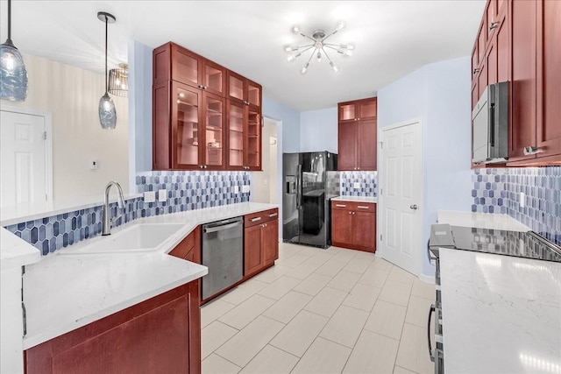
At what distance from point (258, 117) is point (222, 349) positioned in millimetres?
2920

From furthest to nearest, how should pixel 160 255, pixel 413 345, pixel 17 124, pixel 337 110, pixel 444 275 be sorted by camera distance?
pixel 337 110, pixel 17 124, pixel 413 345, pixel 160 255, pixel 444 275

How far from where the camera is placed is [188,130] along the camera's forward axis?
285cm

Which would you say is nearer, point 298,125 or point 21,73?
point 21,73

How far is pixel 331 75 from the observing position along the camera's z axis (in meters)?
3.56

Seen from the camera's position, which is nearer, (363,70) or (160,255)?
(160,255)

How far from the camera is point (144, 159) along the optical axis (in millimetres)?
2723

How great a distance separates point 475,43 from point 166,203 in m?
3.45

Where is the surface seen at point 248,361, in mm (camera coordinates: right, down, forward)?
(-233, 1272, 1906)

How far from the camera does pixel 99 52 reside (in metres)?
2.92

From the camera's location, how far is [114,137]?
3.81 m

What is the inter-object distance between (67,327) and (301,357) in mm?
1610

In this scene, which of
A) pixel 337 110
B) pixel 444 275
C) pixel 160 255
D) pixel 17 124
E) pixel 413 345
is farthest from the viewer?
pixel 337 110

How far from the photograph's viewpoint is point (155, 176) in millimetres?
2830

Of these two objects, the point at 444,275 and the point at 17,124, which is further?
the point at 17,124

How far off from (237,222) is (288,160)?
215 cm

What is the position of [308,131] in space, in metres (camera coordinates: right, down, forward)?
(0.60, -1.17, 5.53)

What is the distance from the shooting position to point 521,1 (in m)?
1.22

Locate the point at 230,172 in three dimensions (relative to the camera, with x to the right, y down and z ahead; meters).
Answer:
(-0.73, -0.20, 3.78)

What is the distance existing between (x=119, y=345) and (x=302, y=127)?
5088mm

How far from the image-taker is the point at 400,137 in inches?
148

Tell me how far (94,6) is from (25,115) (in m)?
1.74

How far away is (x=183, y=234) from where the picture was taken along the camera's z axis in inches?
82.7
